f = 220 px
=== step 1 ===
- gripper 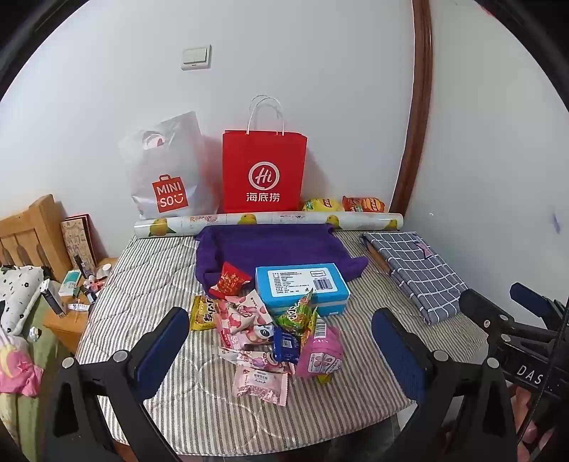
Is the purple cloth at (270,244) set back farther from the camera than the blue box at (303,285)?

Yes.

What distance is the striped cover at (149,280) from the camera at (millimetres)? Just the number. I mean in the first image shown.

416

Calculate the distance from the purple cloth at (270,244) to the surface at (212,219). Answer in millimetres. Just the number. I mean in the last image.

168

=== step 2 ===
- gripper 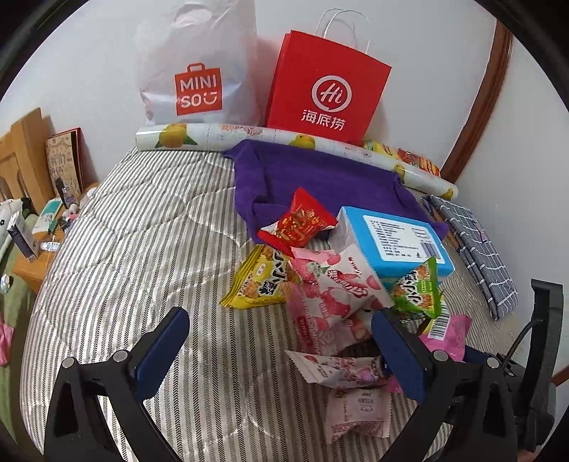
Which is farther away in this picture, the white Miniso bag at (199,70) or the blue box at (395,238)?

white Miniso bag

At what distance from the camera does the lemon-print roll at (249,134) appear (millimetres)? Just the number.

359

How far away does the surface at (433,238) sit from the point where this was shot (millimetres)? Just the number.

245

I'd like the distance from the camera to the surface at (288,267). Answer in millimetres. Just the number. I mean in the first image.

405

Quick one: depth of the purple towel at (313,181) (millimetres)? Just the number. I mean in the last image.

370

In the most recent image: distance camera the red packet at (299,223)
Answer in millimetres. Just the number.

218

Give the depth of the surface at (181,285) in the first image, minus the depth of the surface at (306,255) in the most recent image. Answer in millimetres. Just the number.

204

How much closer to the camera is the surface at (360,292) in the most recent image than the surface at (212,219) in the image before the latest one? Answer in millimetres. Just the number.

402

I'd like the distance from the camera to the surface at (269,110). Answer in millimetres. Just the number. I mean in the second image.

392

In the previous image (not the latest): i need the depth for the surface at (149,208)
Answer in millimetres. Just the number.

525

